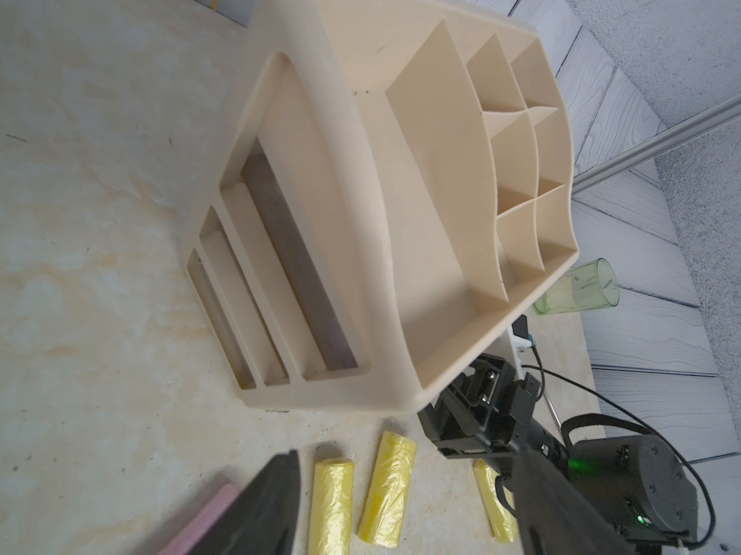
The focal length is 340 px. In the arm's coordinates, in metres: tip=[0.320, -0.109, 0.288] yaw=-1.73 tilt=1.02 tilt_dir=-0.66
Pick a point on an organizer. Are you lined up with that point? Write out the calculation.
Organizer: at (381, 230)
Going straight down, the gripper lands at: (205, 431)
Error right in the picture ≈ -0.007 m, after correcting for the viewing angle (in raw pixels, the point is right of the landing spot)
Error up in the picture ≈ 0.068 m
Picture right, in the arm's axes = (cos(yaw), sin(yaw)) = (cos(-1.73), sin(-1.73)) = (-0.159, -0.987)
Picture up, in the arm's axes = (-sin(yaw), cos(yaw)) = (0.987, -0.159)
Move = error right * picture right + error up * picture up = -0.007 * (-0.159, -0.987) + 0.068 * (0.987, -0.159) = (0.068, -0.004) m
New position = tip + move = (0.320, -0.109) + (0.068, -0.004) = (0.388, -0.113) m
Distance to move = sqrt(0.068^2 + (-0.004)^2) = 0.068 m
Lined up (within 0.02 m)? 0.068 >= 0.02, so no
